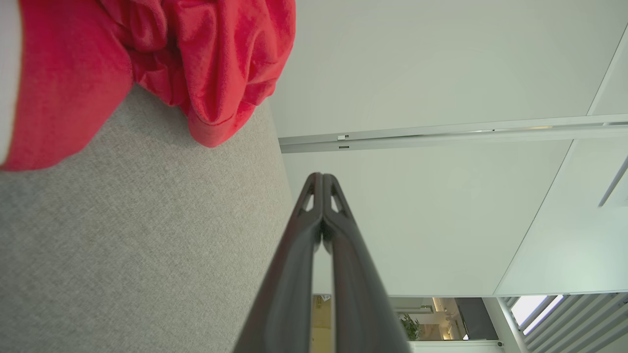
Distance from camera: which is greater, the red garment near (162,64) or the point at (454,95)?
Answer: the point at (454,95)
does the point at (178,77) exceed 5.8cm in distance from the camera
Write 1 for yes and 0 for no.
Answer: 1
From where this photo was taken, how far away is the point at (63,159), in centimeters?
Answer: about 10.4cm
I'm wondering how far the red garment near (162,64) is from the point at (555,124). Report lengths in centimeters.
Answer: about 90.9cm
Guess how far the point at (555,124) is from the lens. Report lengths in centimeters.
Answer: about 62.8cm
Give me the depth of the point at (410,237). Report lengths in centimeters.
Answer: about 97.2cm
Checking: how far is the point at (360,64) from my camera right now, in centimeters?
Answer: about 62.3cm
